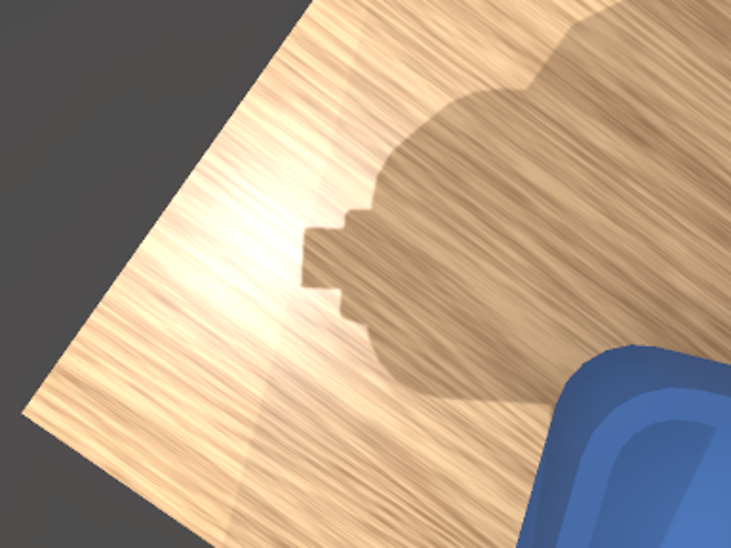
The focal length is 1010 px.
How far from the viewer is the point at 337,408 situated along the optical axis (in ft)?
0.94

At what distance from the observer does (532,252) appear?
277 mm

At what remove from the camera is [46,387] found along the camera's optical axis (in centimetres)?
28.8

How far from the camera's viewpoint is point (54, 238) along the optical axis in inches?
11.08

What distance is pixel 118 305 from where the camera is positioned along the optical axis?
11.16 inches

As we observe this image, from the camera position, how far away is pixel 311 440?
11.36 inches

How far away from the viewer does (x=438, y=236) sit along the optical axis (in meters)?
0.28

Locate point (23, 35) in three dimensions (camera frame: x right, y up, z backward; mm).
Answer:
(-92, 64, -272)

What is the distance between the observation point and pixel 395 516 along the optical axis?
29.2cm

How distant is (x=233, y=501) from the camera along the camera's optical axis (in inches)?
11.52

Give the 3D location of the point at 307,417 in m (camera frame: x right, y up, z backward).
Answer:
(-0.016, -0.040, -0.287)

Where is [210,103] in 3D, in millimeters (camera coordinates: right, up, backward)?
(-42, 46, -273)
